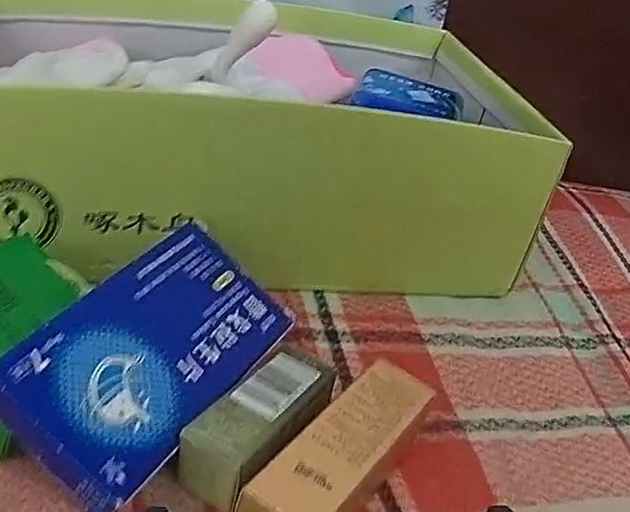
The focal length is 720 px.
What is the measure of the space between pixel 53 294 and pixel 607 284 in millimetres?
296

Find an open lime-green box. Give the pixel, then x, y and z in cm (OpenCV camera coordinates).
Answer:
(222, 175), at (-3.5, -3.1, 27.4)

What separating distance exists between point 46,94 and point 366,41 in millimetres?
226

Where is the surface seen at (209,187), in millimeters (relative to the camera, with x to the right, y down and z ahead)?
(-41, -27, 277)

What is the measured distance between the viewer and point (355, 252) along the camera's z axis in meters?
0.311

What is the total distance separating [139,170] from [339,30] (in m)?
0.191

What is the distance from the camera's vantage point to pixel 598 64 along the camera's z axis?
472 mm

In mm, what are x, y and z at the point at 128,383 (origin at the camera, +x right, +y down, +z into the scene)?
(-57, 38, 213)

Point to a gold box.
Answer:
(329, 474)

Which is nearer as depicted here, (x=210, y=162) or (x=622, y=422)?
(x=210, y=162)

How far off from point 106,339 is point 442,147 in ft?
0.499

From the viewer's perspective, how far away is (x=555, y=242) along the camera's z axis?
1.336 feet

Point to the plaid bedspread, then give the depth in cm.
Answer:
(628, 368), 32.5 cm

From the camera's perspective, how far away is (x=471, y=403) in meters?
0.280

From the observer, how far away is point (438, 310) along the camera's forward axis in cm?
32.8

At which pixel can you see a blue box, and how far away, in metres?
[135, 368], 0.218 metres

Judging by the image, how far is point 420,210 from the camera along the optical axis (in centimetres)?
30.4

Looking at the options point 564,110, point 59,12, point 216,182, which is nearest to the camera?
point 216,182

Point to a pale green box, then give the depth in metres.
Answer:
(242, 436), 0.210 metres

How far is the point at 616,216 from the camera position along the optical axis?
45.9cm

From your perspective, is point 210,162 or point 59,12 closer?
point 210,162

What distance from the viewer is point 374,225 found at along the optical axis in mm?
305
